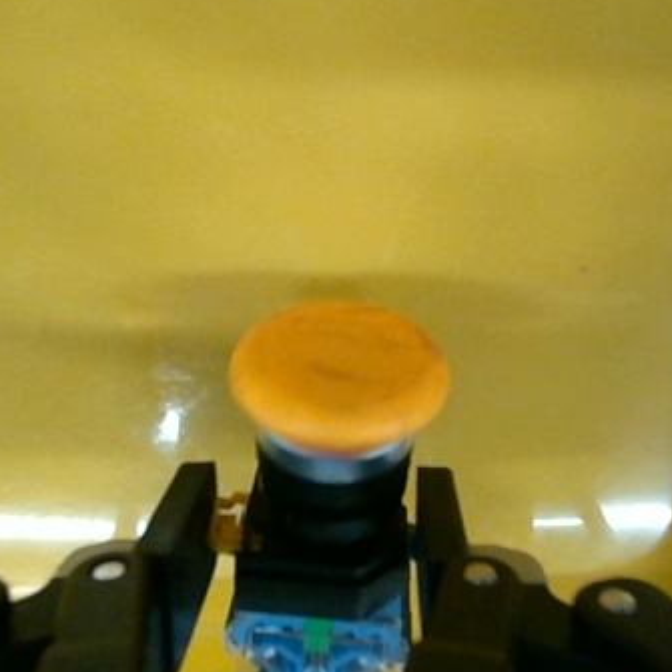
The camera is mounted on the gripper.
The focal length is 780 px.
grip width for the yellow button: 1.5 inches.
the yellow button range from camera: 5.4 inches.
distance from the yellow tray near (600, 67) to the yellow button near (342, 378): 3.0 inches.
